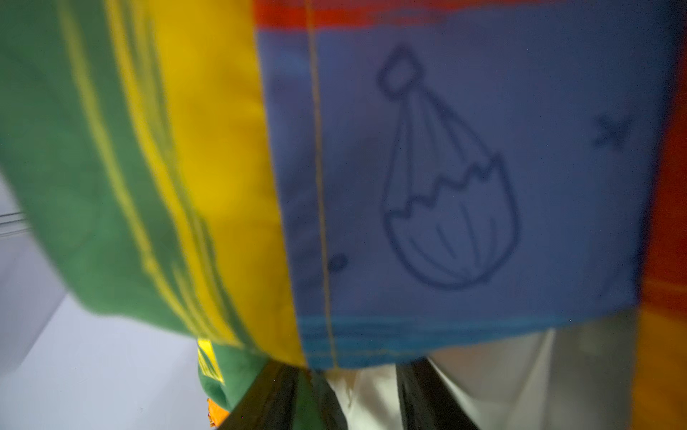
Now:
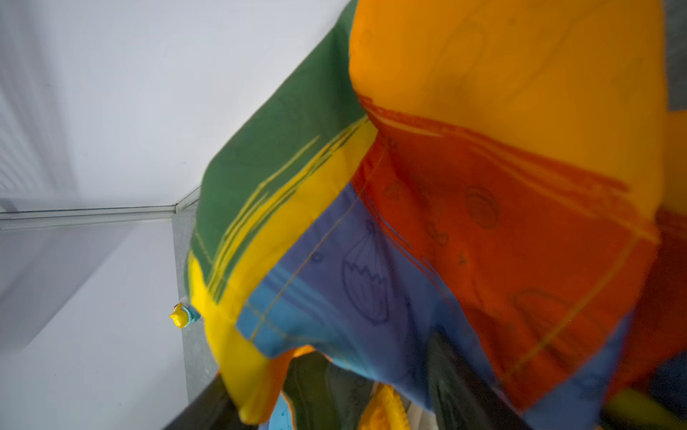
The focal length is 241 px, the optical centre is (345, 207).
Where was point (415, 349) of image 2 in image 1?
moved
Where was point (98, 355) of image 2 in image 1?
[107, 360]
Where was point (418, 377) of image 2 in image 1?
moved
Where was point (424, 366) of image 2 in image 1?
moved
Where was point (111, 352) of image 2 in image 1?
[121, 355]
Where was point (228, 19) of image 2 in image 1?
out of view
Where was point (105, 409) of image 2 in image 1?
[127, 413]
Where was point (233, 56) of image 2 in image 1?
out of view
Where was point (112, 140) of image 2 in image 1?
out of view
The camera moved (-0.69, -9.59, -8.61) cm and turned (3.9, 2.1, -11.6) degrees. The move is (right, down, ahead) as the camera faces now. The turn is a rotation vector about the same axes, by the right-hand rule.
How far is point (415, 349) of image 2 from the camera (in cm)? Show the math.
In image 1: it moved, so can't triangulate
Depth ≈ 9.0 cm
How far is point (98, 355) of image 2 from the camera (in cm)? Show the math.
In image 1: (107, 360)
Lens distortion: small, but non-square pixels can throw off triangulation
Depth ≈ 57.1 cm
